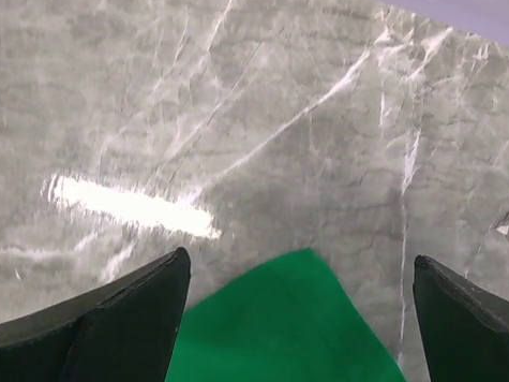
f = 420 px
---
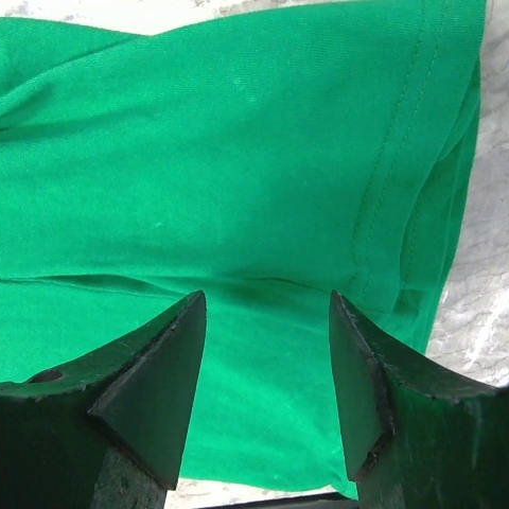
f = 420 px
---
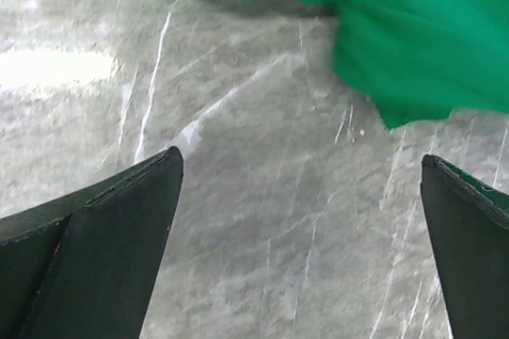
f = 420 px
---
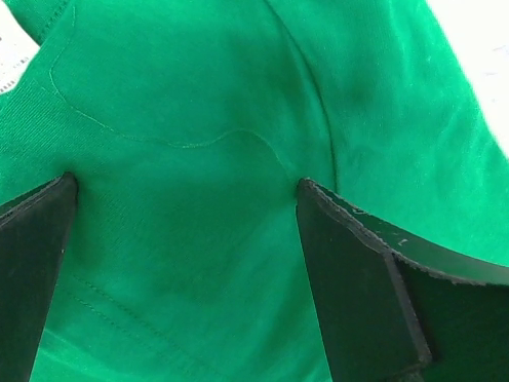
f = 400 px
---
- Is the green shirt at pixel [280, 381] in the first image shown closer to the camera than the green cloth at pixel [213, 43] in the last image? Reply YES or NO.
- NO
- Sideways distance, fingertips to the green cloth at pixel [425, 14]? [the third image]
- right by 2.5in
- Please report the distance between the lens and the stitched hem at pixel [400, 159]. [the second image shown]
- 6.1in
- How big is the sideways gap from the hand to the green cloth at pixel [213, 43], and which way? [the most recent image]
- right by 0.4in
